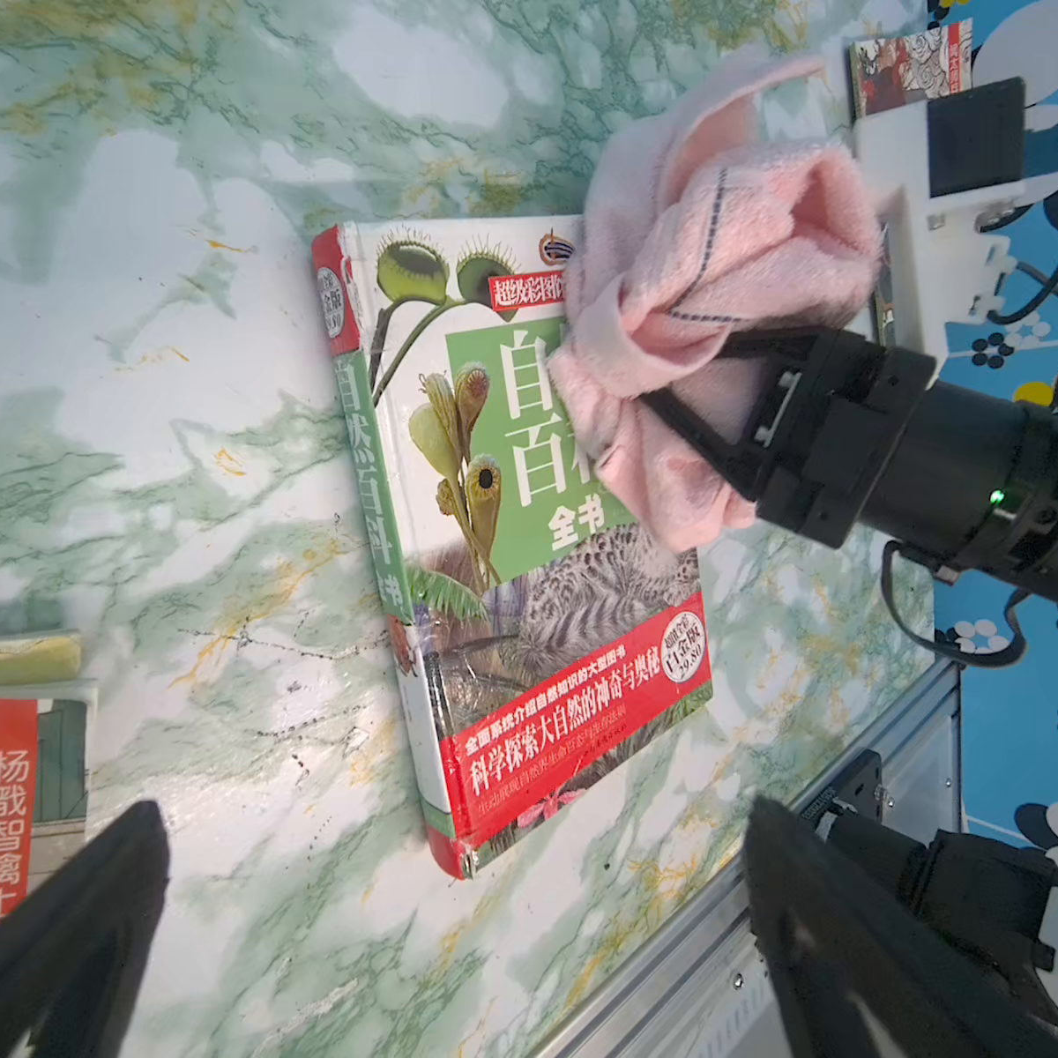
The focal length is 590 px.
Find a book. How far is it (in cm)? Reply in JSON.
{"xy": [541, 607], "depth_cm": 27.1}
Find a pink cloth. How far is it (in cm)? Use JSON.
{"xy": [729, 236], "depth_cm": 21.5}
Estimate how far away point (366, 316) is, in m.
0.219
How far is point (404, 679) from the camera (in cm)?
24.7
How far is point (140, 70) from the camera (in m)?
0.192
